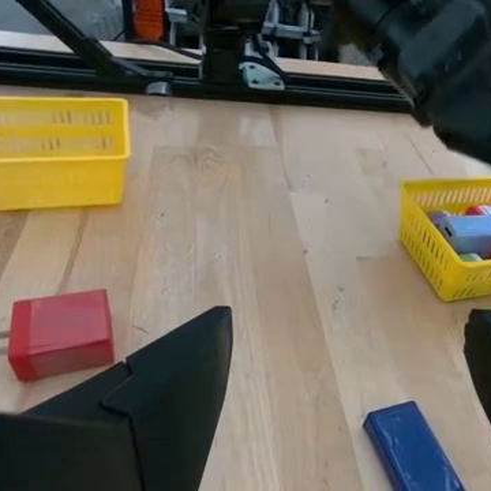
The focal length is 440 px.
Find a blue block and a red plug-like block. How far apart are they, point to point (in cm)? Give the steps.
Blue block: at (412, 456), depth: about 25.1 cm
Red plug-like block: at (60, 343), depth: about 26.1 cm
Gap across the image: about 21.6 cm
Depth gap = 26.1 - 25.1 = 1.0 cm
Straight-line distance = sqrt(gap across the image^2 + depth gap^2) = sqrt(21.6^2 + 1.0^2) = 21.6 cm
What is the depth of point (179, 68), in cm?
60.3
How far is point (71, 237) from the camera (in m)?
0.361
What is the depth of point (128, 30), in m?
2.320
